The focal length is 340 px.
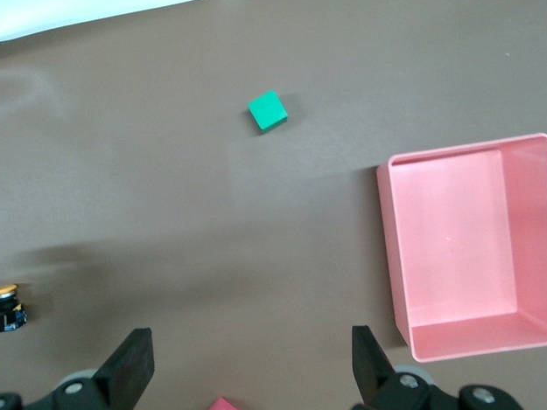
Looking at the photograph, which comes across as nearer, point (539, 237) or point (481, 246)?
point (539, 237)

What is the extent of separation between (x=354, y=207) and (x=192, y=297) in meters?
0.34

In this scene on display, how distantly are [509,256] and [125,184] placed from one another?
0.71 m

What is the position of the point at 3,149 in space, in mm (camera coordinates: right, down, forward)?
(-491, -102, 613)

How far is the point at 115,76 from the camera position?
0.60 meters

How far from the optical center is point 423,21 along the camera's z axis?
58.4 centimetres

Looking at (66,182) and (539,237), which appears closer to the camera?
(539,237)

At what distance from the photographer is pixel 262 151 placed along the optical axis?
0.61 m

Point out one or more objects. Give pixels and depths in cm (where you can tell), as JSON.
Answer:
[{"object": "button", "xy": [6, 309], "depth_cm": 59.5}, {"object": "bin", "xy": [471, 251], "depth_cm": 60.3}, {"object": "red cube", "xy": [222, 408]}, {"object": "green cube", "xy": [267, 111], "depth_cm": 55.3}]

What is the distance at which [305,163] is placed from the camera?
60.5cm

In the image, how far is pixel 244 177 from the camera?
0.61 m

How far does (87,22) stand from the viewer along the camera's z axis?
0.60 m

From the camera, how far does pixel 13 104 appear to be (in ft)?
2.00

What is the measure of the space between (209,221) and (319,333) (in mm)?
288

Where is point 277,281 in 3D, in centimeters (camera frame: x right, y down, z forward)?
(0.7, 14.1, 61.7)

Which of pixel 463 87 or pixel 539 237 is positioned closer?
pixel 539 237

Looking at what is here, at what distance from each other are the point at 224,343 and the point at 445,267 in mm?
427

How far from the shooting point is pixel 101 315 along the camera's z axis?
2.053 feet
